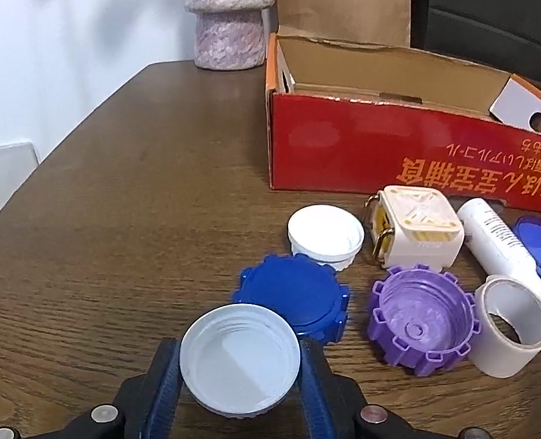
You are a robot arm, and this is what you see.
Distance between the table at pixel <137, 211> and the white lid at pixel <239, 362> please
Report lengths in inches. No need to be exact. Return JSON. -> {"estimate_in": 6}
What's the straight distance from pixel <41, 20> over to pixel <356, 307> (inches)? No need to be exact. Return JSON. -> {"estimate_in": 29}
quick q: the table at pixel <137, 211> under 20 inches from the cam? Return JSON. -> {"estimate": true}
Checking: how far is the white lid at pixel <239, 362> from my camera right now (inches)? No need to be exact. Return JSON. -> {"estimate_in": 4}
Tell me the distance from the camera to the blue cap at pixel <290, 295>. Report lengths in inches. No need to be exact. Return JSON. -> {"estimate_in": 6}
